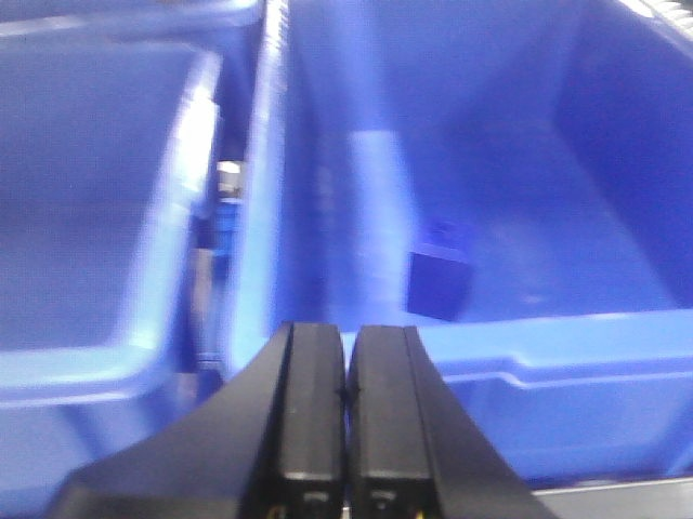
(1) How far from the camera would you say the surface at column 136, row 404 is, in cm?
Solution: Around 23.2 cm.
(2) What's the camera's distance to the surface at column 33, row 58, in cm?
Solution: I'd estimate 46.4 cm.
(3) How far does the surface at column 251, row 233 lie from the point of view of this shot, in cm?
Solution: Somewhere near 27.4 cm.
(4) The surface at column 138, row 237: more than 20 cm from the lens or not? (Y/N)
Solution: Y
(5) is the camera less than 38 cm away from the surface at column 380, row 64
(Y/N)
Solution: N
